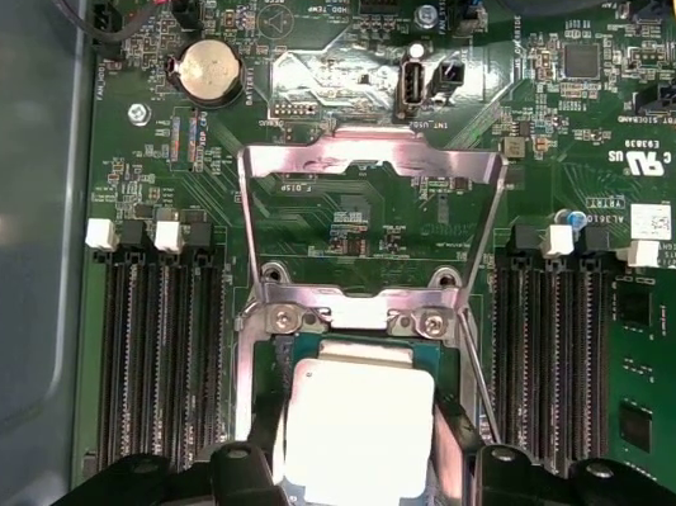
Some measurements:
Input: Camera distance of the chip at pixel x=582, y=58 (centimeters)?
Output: Its depth is about 16.5 centimeters.
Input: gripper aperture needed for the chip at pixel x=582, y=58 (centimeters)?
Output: Roughly 1.2 centimeters.
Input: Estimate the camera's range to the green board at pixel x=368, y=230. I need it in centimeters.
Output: Somewhere near 16.3 centimeters.
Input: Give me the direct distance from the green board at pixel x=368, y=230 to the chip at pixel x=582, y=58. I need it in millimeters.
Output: Approximately 91 millimeters.
